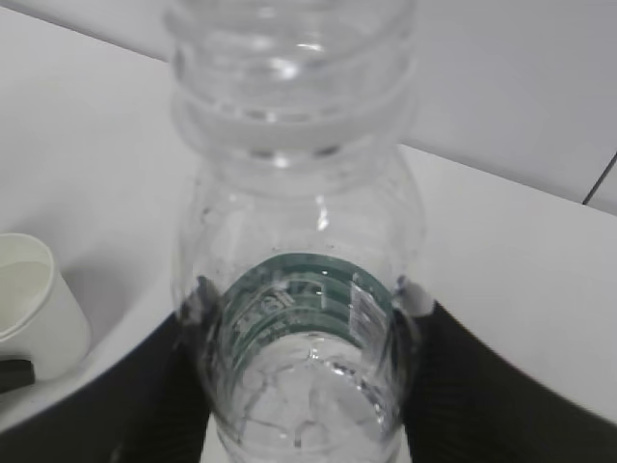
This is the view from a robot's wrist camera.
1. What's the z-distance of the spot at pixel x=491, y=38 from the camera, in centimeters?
36.2 cm
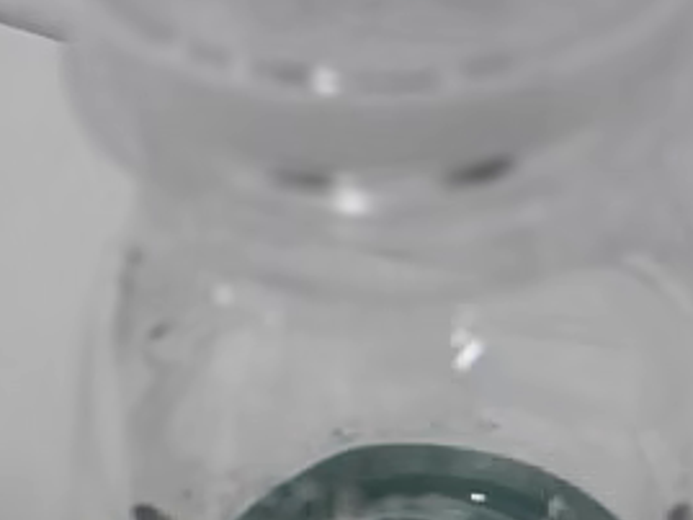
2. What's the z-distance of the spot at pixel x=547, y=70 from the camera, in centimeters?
42.9 cm
